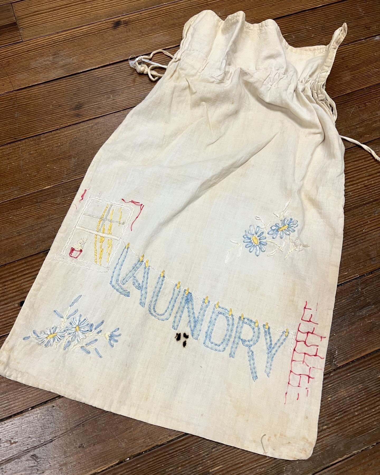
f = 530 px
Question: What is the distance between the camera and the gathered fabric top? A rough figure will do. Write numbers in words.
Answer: eight hundred seventy-three millimetres

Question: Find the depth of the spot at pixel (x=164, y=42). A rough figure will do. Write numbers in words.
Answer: nine hundred fifty-five millimetres

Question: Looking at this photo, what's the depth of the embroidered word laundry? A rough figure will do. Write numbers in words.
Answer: seven hundred seventy-nine millimetres

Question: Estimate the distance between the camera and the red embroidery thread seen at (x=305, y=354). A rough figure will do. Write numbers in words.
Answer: seven hundred seventy-one millimetres

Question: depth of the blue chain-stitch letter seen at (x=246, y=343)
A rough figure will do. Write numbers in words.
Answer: seven hundred sixty-nine millimetres

